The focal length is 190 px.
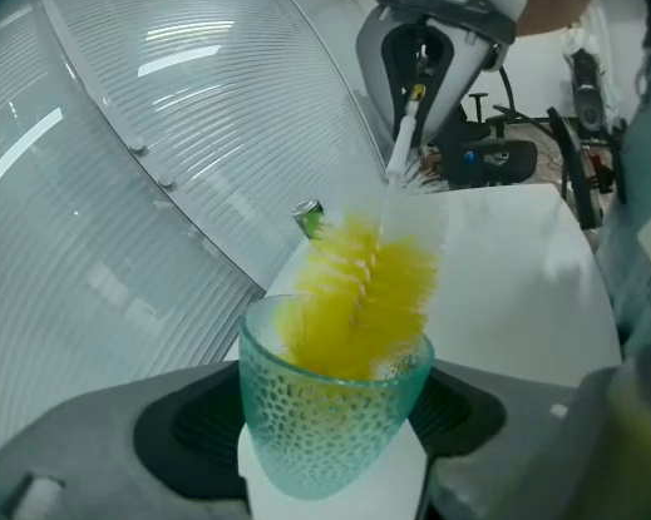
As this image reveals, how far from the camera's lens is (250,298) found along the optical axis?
0.481 metres

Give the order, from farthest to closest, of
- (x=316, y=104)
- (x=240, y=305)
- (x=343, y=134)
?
(x=343, y=134)
(x=316, y=104)
(x=240, y=305)

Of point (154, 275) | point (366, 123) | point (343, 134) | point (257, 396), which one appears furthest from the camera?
point (366, 123)

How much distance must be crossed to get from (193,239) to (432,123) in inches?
17.92

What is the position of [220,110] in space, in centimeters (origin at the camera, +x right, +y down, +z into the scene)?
(-28.0, -40.1, 39.3)

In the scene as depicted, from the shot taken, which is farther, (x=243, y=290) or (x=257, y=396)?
(x=243, y=290)

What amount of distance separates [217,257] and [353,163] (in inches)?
31.57

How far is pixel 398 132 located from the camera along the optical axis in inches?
4.60

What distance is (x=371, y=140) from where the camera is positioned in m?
1.086

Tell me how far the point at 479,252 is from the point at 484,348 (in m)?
0.148

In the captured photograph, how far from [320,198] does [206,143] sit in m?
0.436

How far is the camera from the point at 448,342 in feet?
0.616

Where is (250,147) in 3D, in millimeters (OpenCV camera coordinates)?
(-214, -323, 476)

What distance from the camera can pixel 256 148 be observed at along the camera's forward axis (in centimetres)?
49.3

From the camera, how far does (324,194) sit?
73.5 cm

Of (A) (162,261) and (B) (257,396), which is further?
(A) (162,261)

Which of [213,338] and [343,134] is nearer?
[213,338]

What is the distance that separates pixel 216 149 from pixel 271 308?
1.657 feet

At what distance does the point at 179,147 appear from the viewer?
332 millimetres

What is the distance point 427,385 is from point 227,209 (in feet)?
1.662

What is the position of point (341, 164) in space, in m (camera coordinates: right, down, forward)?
(0.074, -0.445, 0.828)

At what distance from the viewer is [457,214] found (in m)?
0.310

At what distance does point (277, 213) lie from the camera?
0.565 metres
